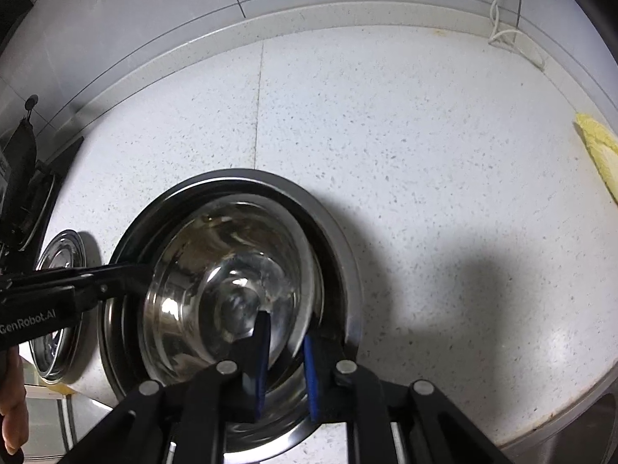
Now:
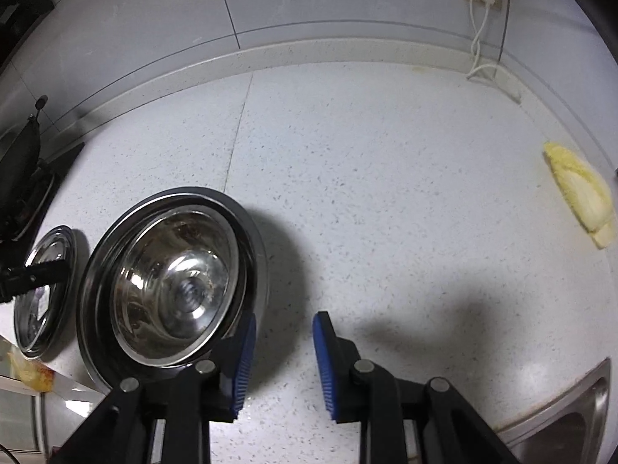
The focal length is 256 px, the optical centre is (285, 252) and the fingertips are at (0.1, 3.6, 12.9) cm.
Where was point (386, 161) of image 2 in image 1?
[434, 130]
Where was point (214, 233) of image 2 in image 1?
[270, 230]
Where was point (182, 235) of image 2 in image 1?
[227, 235]
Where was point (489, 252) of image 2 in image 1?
[545, 231]
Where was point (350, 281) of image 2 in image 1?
[419, 272]
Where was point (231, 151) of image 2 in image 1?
[255, 125]
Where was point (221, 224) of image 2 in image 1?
[281, 217]
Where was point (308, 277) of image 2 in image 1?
[372, 270]
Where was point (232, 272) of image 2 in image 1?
[305, 280]
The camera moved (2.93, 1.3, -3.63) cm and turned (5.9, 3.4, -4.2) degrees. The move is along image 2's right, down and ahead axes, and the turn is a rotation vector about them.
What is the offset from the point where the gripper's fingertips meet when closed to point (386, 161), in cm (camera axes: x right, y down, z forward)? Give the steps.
Same point in image 1: (434, 130)
Lens distortion: too large to triangulate
Depth ≈ 24.8 cm
Right of the camera ≈ 10.8 cm
Down from the camera ≈ -9.8 cm
Offset = (right, down, depth) − fingertips = (10.8, -9.8, 24.8) − (0.1, 3.6, 12.9) = (10.7, -13.4, 11.9) cm
Between the fingers? no
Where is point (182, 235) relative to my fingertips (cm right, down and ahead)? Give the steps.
Same point in image 1: (227, 235)
Lens distortion: too large to triangulate
Depth ≈ 20.2 cm
Right of the camera ≈ -8.6 cm
Down from the camera ≈ -1.4 cm
Offset = (right, down, depth) − fingertips = (-8.6, -1.4, 20.2) − (0.1, 3.6, 12.9) = (-8.7, -5.0, 7.3) cm
Between the fingers? no
